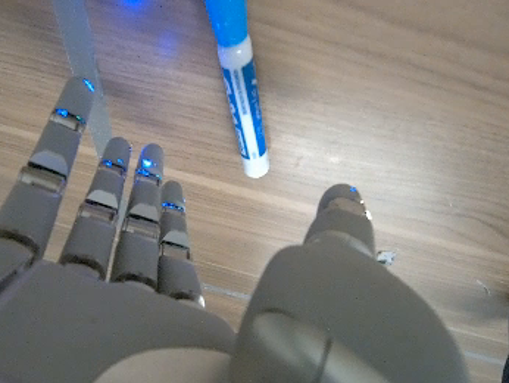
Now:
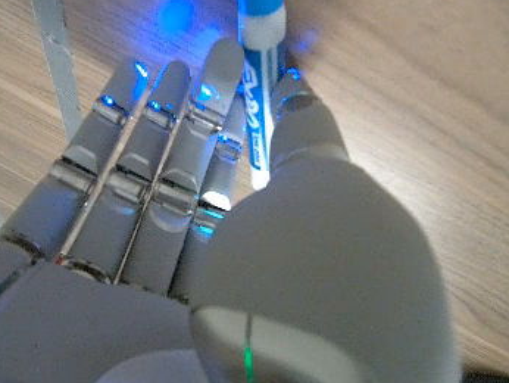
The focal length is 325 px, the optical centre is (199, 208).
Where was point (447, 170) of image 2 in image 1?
[442, 102]
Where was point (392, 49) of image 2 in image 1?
[372, 15]
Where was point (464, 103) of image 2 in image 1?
[440, 42]
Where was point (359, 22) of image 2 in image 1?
[342, 2]
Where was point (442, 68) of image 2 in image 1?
[415, 19]
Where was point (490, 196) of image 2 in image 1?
[484, 115]
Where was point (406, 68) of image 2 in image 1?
[387, 27]
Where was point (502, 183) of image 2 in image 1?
[490, 100]
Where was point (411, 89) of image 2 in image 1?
[395, 43]
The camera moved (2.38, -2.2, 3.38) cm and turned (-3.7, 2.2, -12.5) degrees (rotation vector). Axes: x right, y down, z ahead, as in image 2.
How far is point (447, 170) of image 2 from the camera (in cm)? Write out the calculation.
Same point in image 1: (442, 102)
Lens distortion: small, but non-square pixels can throw off triangulation
Depth by eye: about 17.3 cm
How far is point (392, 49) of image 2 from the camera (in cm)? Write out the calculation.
Same point in image 1: (372, 15)
Lens distortion: small, but non-square pixels can throw off triangulation
Depth by eye: about 13.5 cm
